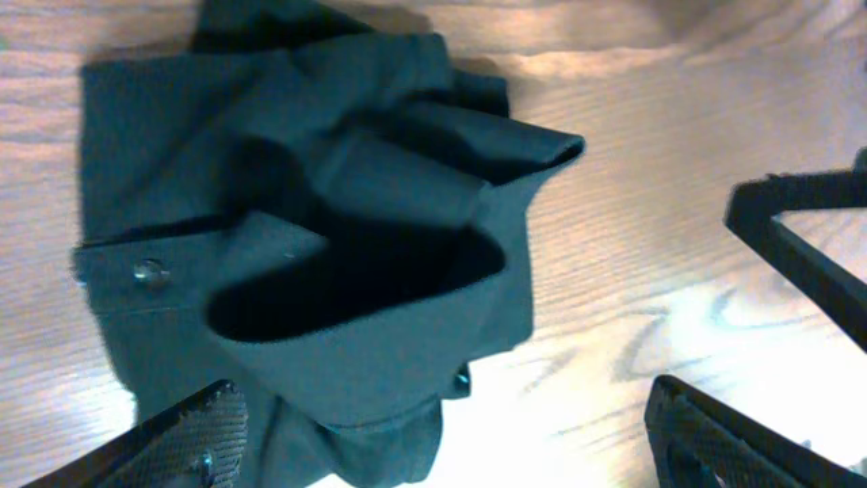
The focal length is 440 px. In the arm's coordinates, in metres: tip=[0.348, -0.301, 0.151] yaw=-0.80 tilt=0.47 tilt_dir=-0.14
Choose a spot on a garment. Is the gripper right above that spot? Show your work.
Garment: at (314, 170)
Spot straight below the gripper: (374, 321)
Gap right in the picture ~ -0.011 m
Gap up in the picture ~ 0.048 m
Picture right, in the arm's axes = (cos(yaw), sin(yaw)) = (cos(-0.80), sin(-0.80)) = (0.697, -0.717)
Picture up, in the arm's axes = (-sin(yaw), cos(yaw)) = (0.717, 0.697)
Move = gap right * picture right + gap up * picture up = -0.011 * (0.697, -0.717) + 0.048 * (0.717, 0.697) = (0.027, 0.041) m
Goal = tip + move = (0.348, -0.301) + (0.027, 0.041) = (0.375, -0.260) m
Distance to move = sqrt(0.027**2 + 0.041**2) = 0.049 m
Lined up (within 0.02 m)? 0.049 >= 0.02, so no
